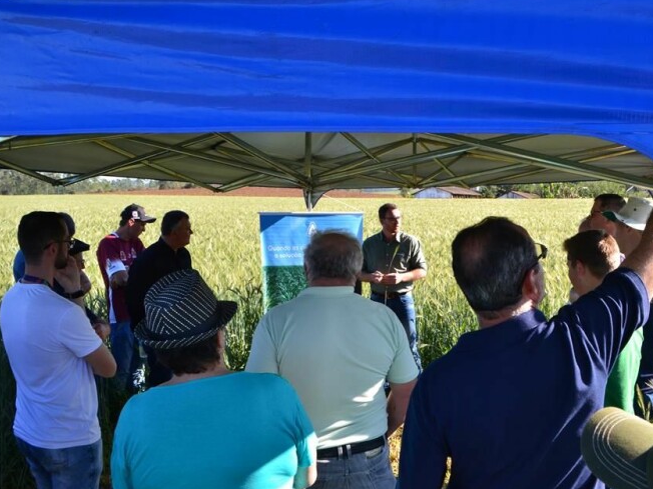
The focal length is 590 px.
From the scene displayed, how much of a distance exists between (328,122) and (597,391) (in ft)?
3.14

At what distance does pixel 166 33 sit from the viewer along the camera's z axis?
4.89 ft

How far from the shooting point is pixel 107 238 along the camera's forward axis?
5.10 meters

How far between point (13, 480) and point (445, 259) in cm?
795

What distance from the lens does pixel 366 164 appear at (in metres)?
3.83

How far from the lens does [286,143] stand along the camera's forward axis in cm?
384

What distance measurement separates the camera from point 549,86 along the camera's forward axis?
4.59 ft

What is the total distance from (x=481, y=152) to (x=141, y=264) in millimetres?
2417

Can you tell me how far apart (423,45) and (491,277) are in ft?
1.97

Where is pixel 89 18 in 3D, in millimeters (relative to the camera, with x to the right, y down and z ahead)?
(-590, -564, 1500)

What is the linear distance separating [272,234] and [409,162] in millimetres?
2635

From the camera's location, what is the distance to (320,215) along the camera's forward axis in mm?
5490

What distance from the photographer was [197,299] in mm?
1654

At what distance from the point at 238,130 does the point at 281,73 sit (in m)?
0.18

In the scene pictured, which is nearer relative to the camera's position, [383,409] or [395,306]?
[383,409]

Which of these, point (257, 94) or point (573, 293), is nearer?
point (257, 94)

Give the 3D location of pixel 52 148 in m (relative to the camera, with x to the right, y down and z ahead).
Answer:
(-1.51, -0.53, 3.33)

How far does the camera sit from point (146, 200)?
43.7 meters

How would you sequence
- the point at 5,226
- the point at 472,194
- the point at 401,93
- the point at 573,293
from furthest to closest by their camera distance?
the point at 472,194 > the point at 5,226 > the point at 573,293 > the point at 401,93

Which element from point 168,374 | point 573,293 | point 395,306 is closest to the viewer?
point 573,293

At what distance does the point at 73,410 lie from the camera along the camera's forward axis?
253 cm

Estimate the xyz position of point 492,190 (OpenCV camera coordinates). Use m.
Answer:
(16.85, -5.49, 59.75)
